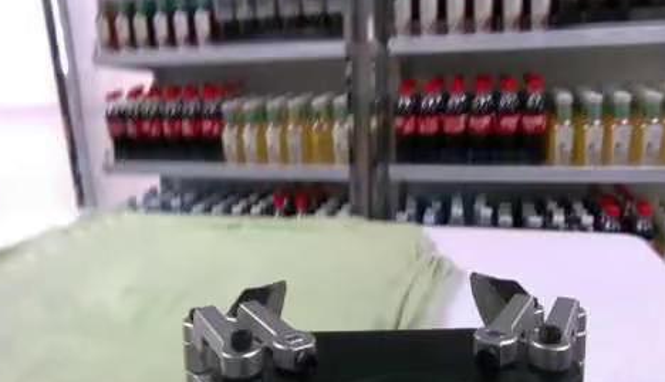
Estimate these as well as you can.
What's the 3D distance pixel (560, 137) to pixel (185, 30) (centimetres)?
82.4

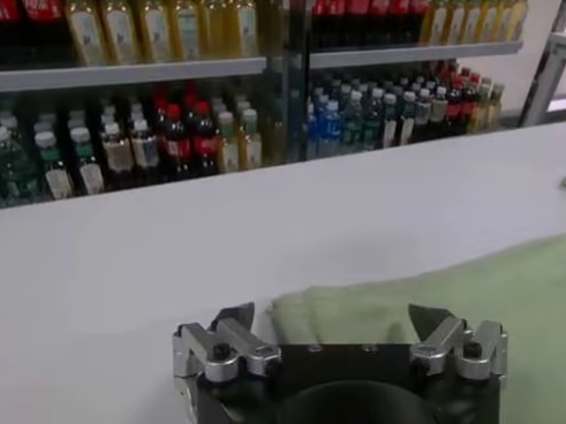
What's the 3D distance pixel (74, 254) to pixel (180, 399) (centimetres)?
14.1

